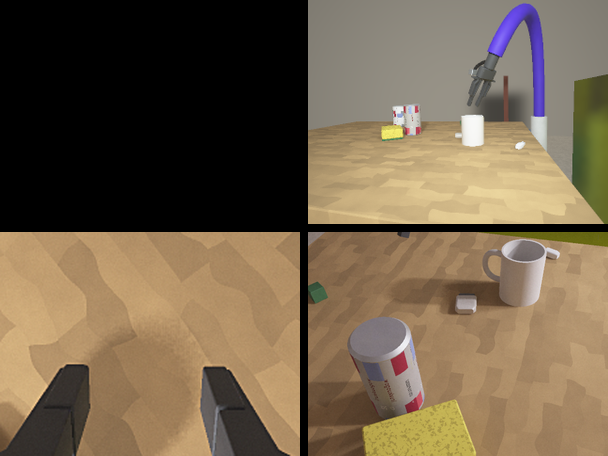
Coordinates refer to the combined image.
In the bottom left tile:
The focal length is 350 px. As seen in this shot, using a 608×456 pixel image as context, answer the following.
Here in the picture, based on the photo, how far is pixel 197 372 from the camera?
0.230 meters

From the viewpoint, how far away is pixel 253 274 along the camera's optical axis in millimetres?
236

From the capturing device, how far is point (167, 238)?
24.4 cm

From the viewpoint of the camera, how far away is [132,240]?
0.805ft

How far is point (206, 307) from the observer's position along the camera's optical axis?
0.235 metres

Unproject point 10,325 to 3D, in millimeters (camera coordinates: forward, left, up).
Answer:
(243, 94, 13)

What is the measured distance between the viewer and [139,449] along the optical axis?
226 mm

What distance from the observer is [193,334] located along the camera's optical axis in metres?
0.234

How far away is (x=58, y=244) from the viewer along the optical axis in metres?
0.249

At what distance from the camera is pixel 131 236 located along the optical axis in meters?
0.246
